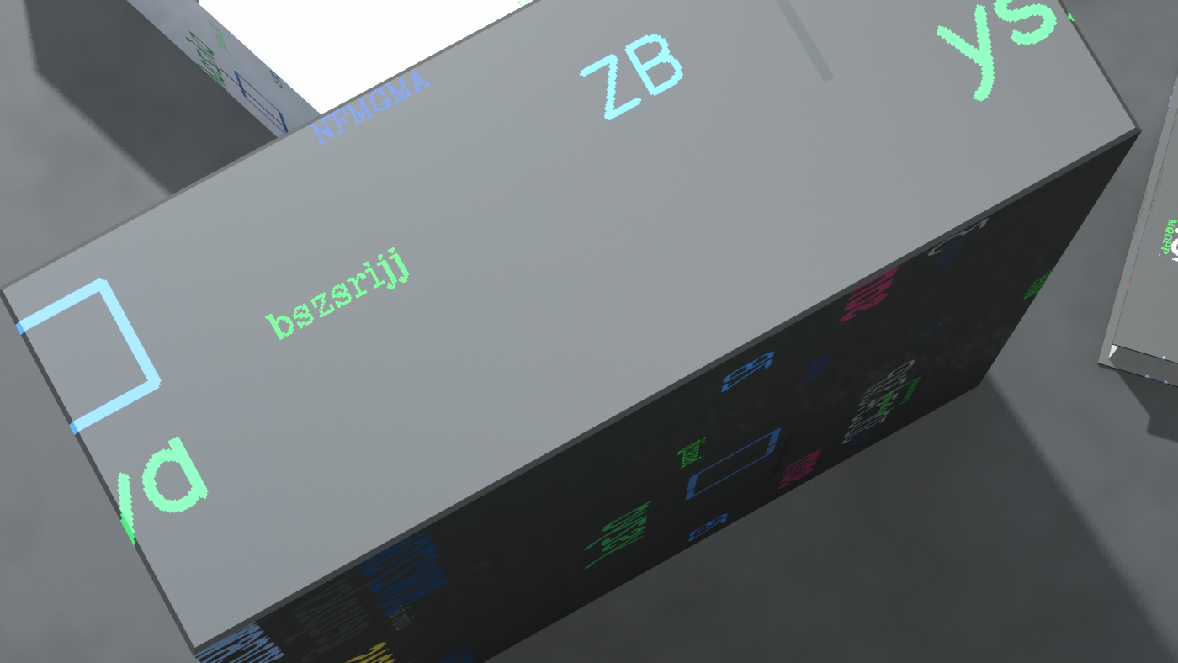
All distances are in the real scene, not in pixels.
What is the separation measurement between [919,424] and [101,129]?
0.617 feet

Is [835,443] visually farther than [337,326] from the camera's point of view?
Yes

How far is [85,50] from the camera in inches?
28.21

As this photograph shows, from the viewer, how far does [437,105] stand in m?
0.493

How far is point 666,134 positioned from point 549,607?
18.8 centimetres

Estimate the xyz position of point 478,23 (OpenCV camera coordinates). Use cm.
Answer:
(-2.2, -6.0, 64.2)

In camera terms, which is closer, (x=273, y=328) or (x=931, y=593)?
(x=273, y=328)

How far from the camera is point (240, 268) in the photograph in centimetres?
48.9

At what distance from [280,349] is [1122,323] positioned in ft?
0.824

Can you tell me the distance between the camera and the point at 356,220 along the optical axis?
49.0 centimetres

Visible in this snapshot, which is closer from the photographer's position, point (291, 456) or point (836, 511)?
point (291, 456)

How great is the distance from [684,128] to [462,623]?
5.90 inches

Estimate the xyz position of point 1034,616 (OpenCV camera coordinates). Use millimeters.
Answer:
(94, 60, 692)

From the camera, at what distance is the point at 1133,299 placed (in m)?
0.683

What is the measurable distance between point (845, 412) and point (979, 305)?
49mm

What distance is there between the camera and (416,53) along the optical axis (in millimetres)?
640

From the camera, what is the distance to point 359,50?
641 millimetres

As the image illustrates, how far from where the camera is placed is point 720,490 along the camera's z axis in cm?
63.1

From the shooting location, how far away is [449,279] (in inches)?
19.22

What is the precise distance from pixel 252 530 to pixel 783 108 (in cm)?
10.1

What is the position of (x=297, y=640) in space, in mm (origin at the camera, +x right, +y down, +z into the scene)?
(-46, 49, 519)
